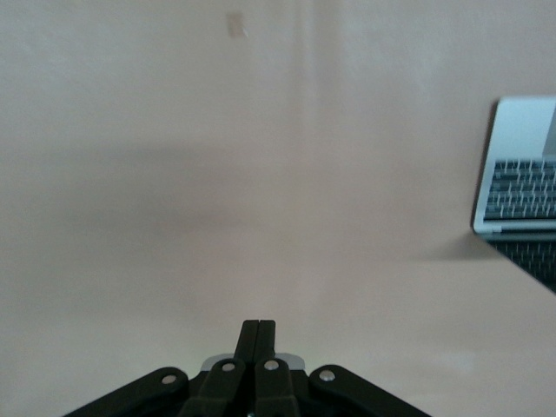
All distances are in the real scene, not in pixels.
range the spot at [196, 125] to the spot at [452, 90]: 37 centimeters
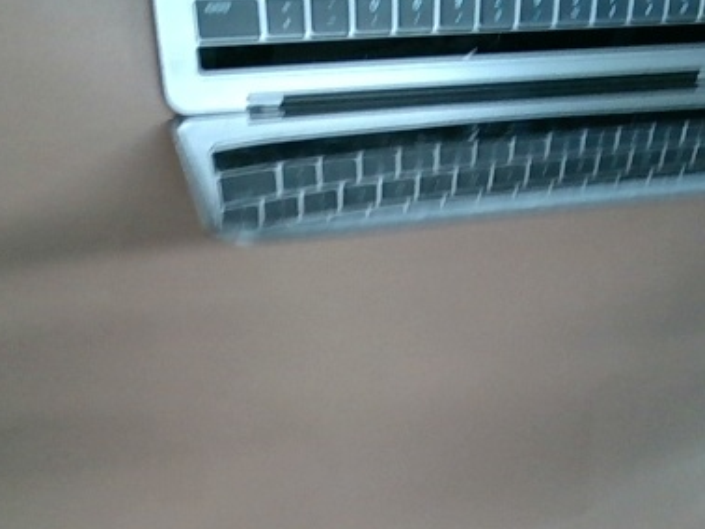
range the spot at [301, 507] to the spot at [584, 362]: 18 centimeters
